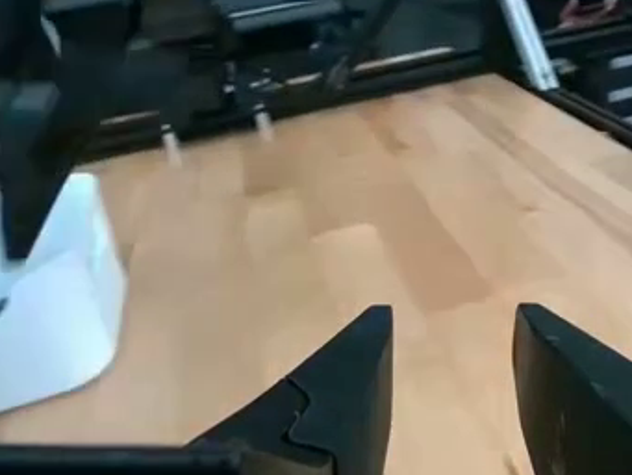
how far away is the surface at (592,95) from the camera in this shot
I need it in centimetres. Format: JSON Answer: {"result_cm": 76.7}
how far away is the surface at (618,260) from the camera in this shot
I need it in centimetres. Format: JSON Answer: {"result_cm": 35.3}
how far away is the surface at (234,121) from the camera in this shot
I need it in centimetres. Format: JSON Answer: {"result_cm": 73.2}
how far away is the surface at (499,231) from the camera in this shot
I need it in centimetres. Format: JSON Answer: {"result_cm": 41.5}
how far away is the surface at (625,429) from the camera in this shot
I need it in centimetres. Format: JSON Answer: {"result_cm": 6.0}
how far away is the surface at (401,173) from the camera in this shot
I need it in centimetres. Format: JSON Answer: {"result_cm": 53.1}
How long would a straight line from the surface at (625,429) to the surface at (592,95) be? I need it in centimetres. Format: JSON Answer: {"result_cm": 81.3}
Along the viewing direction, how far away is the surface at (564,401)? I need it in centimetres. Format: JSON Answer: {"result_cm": 7.7}
